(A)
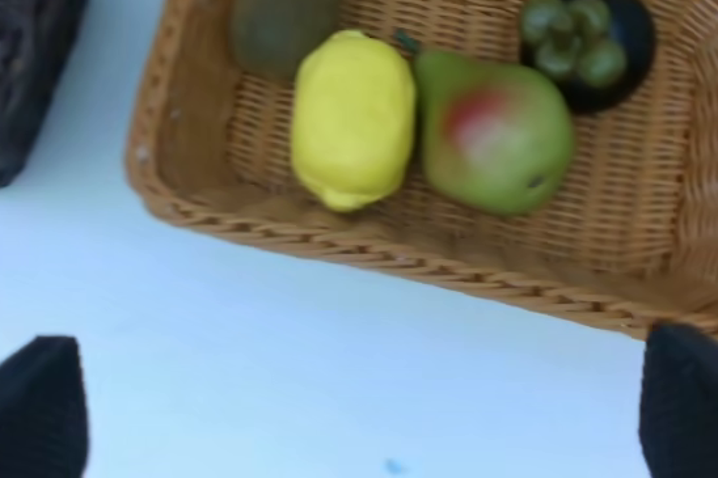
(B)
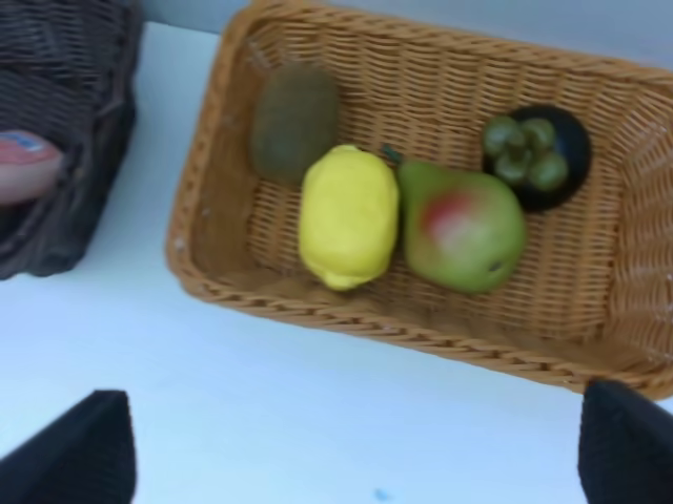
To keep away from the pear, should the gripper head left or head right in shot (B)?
Left
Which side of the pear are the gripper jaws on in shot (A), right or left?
Left
